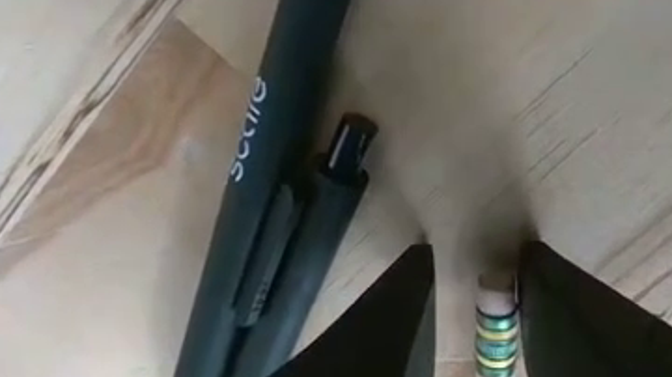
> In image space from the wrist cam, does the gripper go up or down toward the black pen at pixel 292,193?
Up.
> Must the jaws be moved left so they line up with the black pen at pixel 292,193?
Yes.
